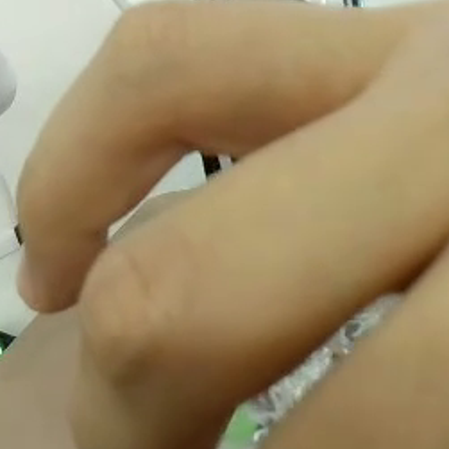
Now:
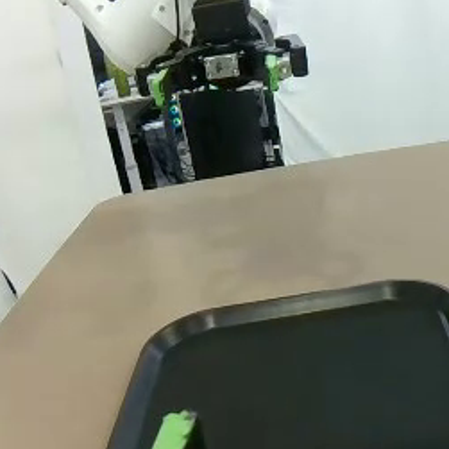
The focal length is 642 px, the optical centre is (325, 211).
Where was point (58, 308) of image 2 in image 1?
[73, 333]
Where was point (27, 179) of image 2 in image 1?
hidden
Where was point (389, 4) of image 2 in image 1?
out of view
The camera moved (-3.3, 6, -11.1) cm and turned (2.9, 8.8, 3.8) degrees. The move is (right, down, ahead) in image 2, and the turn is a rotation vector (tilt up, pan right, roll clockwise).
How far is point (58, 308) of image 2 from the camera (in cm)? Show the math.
Same point in image 1: (73, 333)
Lens distortion: too large to triangulate
Estimated depth ≈ 63.6 cm
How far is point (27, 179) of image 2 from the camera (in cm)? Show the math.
Same point in image 1: hidden, so can't triangulate
Estimated depth ≈ 181.0 cm
